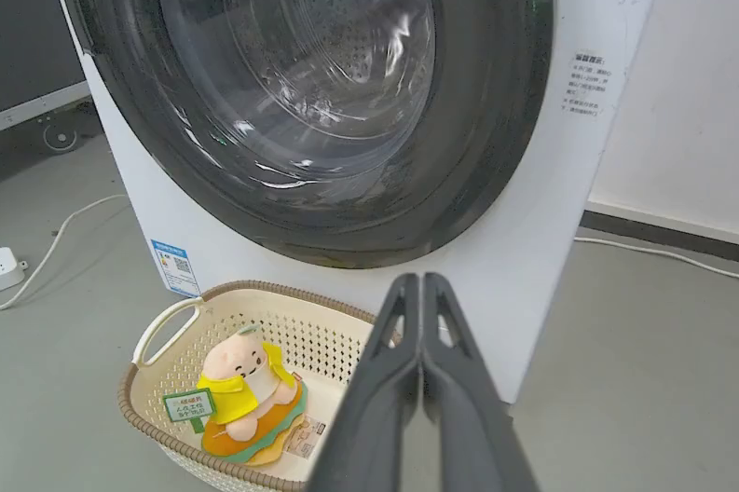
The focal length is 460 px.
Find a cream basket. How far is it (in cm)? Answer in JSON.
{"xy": [314, 326], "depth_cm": 63.6}
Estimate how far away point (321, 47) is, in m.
0.484
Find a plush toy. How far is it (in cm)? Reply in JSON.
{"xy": [260, 393], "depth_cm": 54.2}
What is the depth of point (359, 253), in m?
0.505
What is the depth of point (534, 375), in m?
0.724
